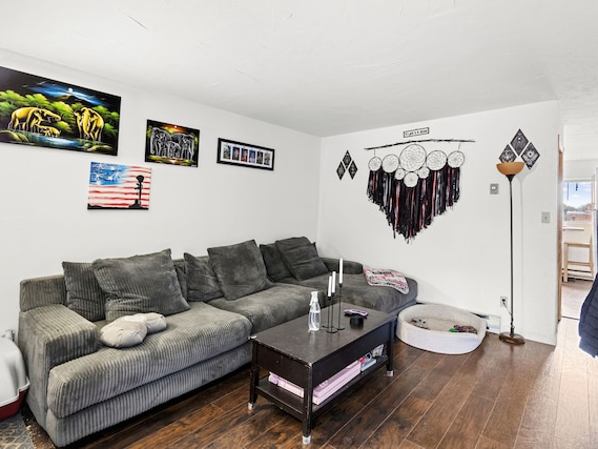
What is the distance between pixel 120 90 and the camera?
2.87 metres

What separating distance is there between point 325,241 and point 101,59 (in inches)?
134

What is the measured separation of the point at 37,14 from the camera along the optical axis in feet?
6.18

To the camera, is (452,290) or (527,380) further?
(452,290)

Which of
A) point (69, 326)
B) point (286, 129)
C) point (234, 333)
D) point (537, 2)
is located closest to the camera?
point (537, 2)

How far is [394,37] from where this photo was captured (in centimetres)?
198

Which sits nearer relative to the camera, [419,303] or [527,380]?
[527,380]

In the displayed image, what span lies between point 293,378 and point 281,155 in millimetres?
3051

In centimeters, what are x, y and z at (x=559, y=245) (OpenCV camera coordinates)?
(284, 23, 351)

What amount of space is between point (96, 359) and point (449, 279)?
135 inches

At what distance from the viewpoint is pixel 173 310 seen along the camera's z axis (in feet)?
8.38

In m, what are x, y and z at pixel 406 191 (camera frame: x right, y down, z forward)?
(1.33, -0.40, 4.04)

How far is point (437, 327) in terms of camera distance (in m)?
3.47

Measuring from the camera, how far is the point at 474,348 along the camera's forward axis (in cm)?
299

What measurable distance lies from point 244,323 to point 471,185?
284 cm

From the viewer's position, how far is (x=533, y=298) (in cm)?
322

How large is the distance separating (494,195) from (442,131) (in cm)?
92

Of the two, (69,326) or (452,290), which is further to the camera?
(452,290)

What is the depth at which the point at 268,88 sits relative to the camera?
2.94 metres

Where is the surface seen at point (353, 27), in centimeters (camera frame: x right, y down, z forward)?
(32, -114, 190)

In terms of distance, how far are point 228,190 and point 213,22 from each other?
2.04 m

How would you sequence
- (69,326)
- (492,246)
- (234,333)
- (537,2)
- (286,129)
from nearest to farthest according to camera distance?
(537,2), (69,326), (234,333), (492,246), (286,129)

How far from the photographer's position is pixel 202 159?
3.49 metres
